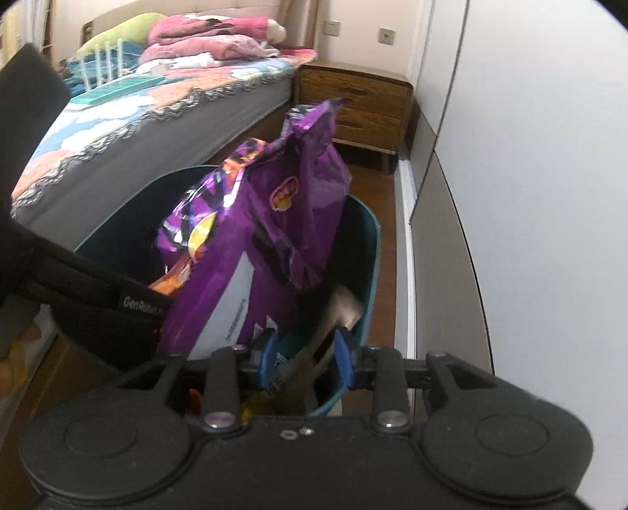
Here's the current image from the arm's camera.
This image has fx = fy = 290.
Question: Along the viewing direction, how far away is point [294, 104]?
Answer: The depth of point [294, 104] is 107.6 centimetres.

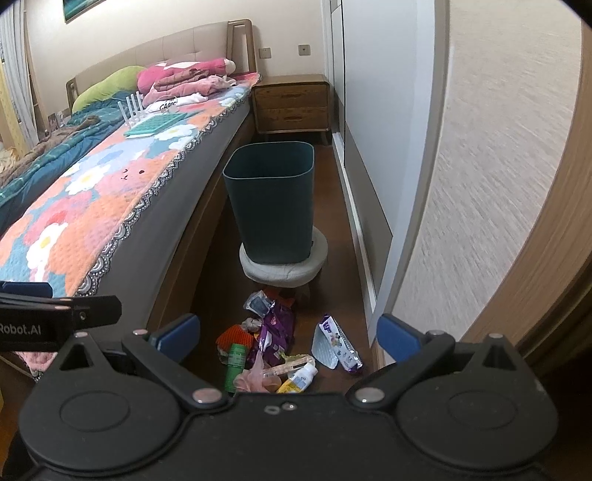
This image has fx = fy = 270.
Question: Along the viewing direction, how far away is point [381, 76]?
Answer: The depth of point [381, 76] is 51.9 centimetres.

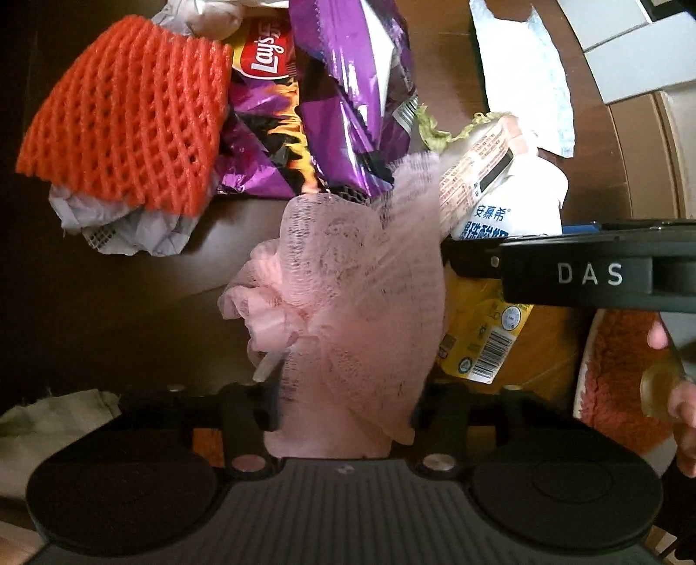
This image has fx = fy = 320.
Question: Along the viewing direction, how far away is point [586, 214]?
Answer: The depth of point [586, 214] is 19.3 centimetres.

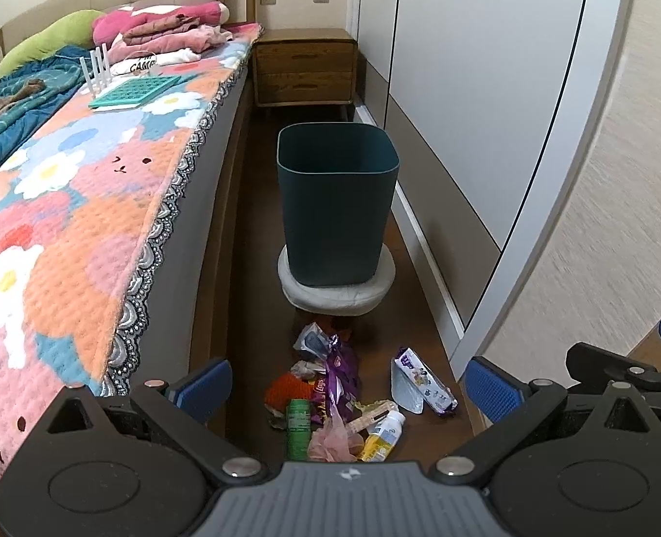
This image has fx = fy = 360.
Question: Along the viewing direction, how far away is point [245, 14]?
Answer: The depth of point [245, 14] is 144.5 centimetres.

